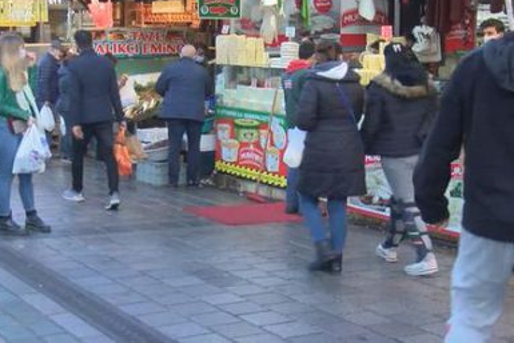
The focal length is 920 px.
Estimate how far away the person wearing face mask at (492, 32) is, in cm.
849.2
